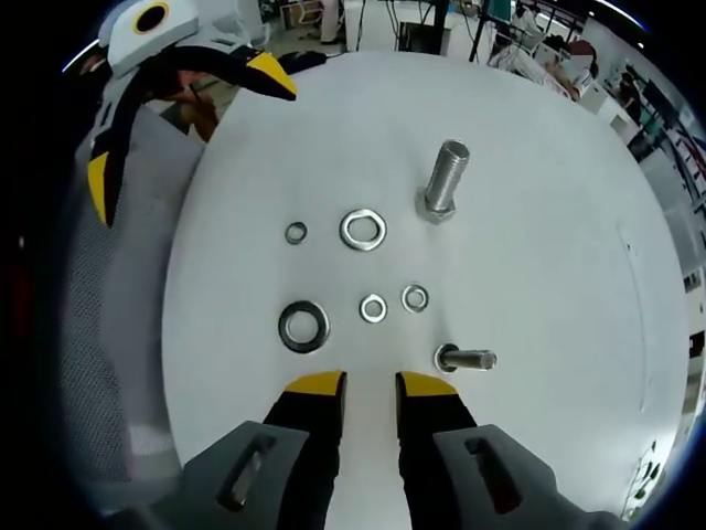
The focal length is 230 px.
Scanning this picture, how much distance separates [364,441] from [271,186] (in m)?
0.218

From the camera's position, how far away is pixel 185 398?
13.1cm

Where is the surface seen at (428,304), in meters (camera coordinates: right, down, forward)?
(0.046, 0.023, 0.154)

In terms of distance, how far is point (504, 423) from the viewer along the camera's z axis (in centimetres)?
12.1

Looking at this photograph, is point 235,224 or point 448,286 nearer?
point 448,286

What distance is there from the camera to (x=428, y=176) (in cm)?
19.2

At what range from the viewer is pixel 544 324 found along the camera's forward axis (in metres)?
0.145

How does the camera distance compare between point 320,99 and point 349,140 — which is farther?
point 320,99

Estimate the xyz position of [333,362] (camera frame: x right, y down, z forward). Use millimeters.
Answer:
(-18, 60, 143)

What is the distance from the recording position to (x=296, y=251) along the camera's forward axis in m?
0.170

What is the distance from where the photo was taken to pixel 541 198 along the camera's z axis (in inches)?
7.32

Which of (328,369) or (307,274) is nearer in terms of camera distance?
(328,369)

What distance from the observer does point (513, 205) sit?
18.2 centimetres

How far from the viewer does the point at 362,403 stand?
0.439ft

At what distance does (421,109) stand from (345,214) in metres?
0.183

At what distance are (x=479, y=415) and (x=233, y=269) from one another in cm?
21.5

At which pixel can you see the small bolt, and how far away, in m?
(466, 360), 0.101 m

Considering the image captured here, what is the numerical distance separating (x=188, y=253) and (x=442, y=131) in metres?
0.289
